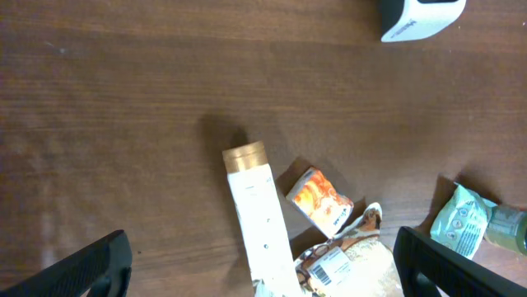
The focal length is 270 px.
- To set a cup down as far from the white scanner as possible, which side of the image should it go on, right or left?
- left
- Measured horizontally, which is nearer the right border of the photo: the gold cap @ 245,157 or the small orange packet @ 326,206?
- the small orange packet
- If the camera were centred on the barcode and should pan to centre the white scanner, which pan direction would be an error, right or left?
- left
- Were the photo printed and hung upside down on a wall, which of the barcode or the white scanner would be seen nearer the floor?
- the white scanner
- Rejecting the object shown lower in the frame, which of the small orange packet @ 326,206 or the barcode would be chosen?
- the small orange packet
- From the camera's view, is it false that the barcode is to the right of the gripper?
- no
